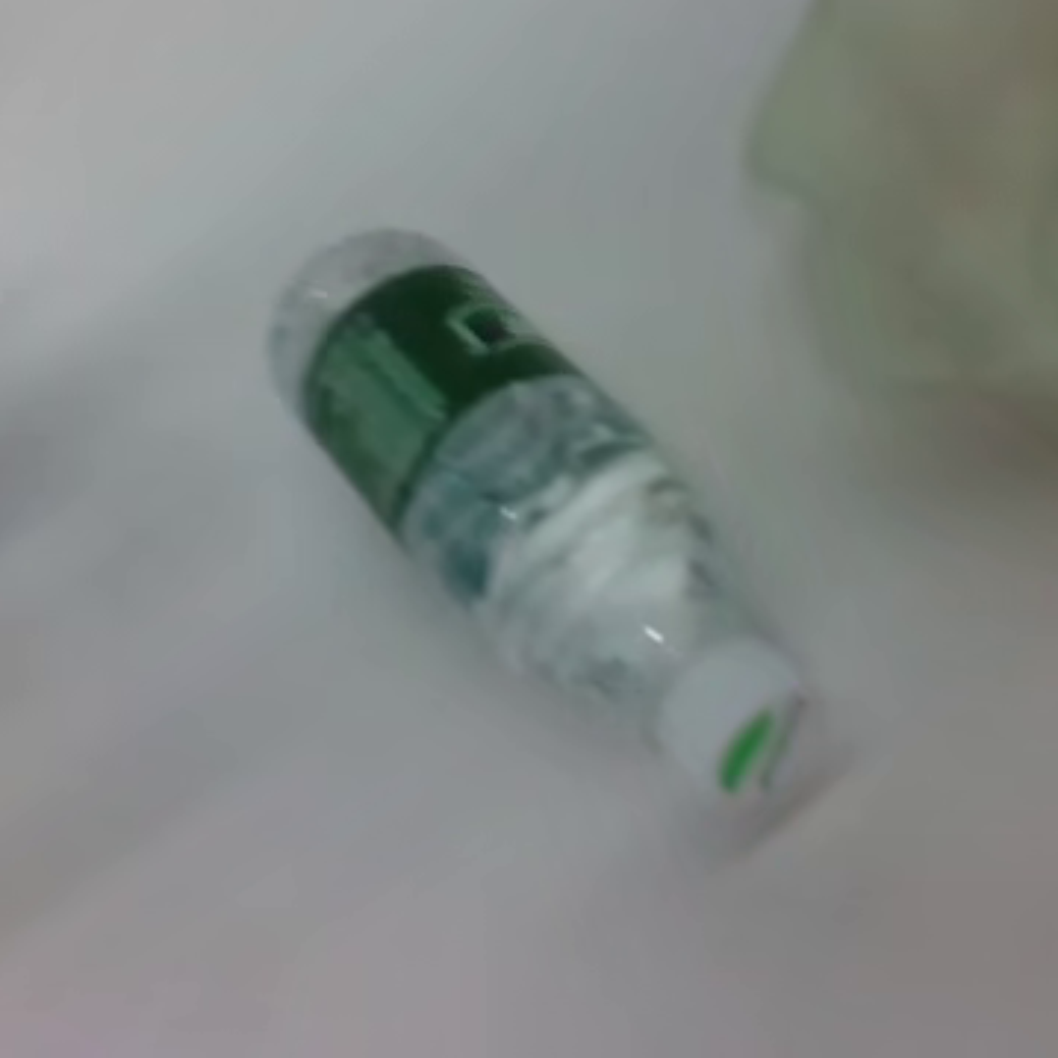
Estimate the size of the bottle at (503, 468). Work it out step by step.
Physical size: about 17.6 cm
Endpoints: (308, 267), (808, 783)
Size in pixels = sqrt((808 - 308)^2 + (783 - 267)^2) = 719 px
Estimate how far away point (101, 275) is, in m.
0.575
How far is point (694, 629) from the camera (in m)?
0.362
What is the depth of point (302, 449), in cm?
49.6
